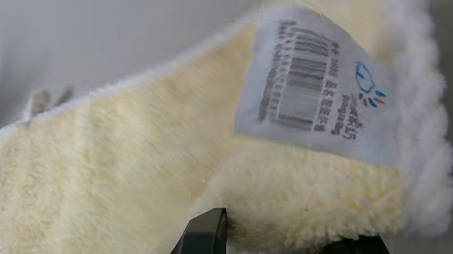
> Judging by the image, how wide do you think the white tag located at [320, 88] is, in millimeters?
around 39 mm
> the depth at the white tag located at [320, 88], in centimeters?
around 8 cm
